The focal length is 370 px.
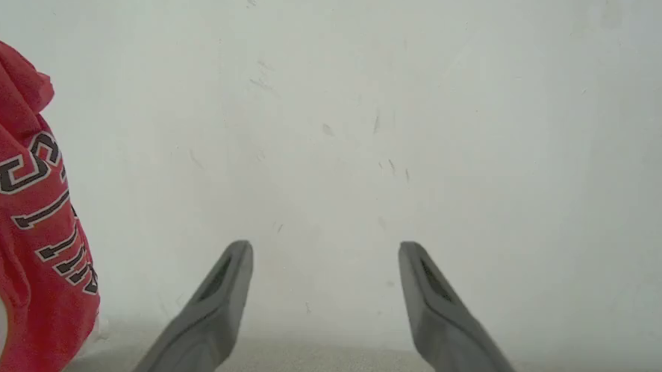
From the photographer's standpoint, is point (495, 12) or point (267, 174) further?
point (267, 174)

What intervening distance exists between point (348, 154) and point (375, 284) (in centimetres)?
18.6

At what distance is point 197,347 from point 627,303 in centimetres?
54.0

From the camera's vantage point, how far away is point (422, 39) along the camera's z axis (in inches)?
16.97

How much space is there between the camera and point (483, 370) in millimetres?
64

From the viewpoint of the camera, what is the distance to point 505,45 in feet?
1.345

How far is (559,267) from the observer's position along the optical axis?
1.465 feet

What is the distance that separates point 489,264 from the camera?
46.7 centimetres

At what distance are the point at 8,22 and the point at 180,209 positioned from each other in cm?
40.5

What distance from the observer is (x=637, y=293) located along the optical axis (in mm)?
430

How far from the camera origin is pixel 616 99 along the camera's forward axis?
394mm

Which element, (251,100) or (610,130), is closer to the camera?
(610,130)

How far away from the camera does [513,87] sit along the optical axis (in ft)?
1.370

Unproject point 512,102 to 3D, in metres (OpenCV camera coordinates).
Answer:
(0.204, -0.094, 0.421)

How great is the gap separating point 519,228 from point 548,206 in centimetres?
4.2

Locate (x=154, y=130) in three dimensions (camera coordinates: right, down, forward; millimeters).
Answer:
(-263, -81, 547)

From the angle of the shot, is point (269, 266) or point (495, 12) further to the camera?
point (269, 266)

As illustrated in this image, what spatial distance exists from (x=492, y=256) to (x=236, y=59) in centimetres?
41.9

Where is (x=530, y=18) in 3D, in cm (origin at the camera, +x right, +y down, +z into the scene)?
(21.2, -17.9, 39.9)

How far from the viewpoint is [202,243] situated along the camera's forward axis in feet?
1.877

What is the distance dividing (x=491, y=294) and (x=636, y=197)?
198mm
